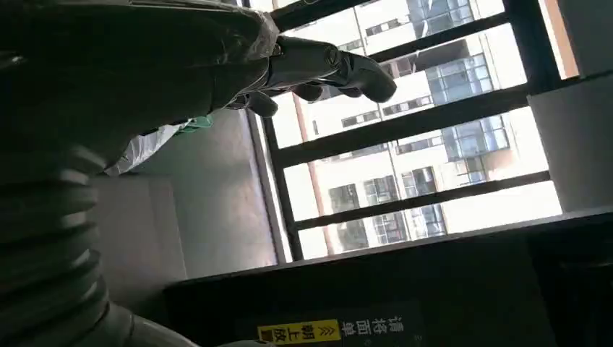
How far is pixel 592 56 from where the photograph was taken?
5.356 feet

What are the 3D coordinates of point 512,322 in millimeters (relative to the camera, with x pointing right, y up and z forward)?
(177, -129, 268)

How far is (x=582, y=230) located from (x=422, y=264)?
0.435 ft

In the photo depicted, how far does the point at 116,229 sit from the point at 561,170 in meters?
2.076

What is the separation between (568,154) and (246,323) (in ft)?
6.552

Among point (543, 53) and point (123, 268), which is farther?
point (543, 53)

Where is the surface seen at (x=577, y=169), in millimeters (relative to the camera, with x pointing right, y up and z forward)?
(1432, 29, 1644)

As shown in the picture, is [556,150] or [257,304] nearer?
[257,304]

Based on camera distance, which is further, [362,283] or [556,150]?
[556,150]

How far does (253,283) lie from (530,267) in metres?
0.268

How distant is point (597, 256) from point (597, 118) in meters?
1.902

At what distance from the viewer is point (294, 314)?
0.326 m

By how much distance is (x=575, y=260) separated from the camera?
25.7 centimetres

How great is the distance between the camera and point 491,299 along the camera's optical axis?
27.4cm

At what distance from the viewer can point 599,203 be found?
159.2cm

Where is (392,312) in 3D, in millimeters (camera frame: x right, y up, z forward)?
(78, -133, 298)

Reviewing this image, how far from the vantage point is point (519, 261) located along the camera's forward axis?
0.268m

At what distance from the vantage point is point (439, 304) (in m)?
0.286

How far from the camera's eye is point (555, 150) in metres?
1.689

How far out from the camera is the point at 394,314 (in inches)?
11.69

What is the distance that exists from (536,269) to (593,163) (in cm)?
187.9
